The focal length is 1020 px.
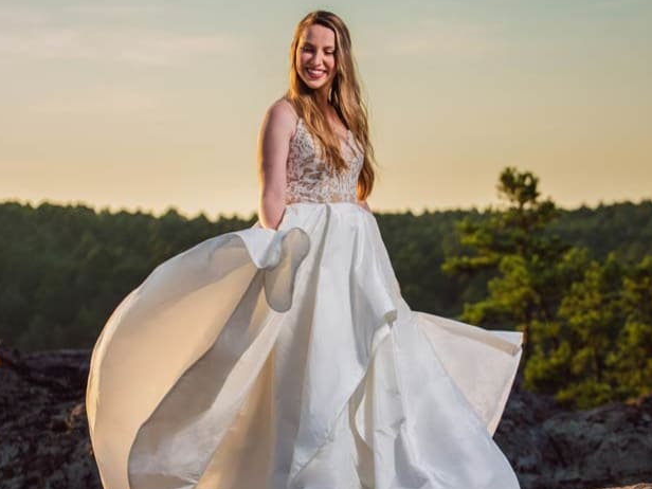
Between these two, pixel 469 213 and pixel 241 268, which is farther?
pixel 469 213

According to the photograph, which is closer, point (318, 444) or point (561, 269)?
point (318, 444)

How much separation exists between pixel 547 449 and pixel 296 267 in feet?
12.1

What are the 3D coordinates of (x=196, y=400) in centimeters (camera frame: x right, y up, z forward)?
(-61, -73, 474)

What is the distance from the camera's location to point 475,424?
5.00m

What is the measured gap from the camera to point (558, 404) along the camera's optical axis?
29.3 feet

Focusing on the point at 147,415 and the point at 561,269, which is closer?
the point at 147,415

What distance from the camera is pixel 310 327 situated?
4.83m

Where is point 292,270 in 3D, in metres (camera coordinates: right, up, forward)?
(-0.15, -0.12, 4.66)

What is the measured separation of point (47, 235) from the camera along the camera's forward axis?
55.4m

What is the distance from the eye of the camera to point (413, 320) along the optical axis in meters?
5.22

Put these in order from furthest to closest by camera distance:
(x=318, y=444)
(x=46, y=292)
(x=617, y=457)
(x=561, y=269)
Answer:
(x=46, y=292) > (x=561, y=269) > (x=617, y=457) > (x=318, y=444)

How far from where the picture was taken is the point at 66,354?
8.71 metres

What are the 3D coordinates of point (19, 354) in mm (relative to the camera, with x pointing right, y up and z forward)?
(-2550, -911, 8345)

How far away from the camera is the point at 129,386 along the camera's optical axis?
16.1ft

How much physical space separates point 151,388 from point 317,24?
1993 millimetres

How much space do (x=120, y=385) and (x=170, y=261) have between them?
2.17 feet

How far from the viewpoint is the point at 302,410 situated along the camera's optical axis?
465 centimetres

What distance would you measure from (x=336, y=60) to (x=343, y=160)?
51 centimetres

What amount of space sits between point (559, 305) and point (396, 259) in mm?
10910

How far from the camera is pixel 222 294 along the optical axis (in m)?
4.86

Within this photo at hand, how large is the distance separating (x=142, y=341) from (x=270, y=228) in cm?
83

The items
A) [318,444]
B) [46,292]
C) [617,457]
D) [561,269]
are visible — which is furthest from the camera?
[46,292]
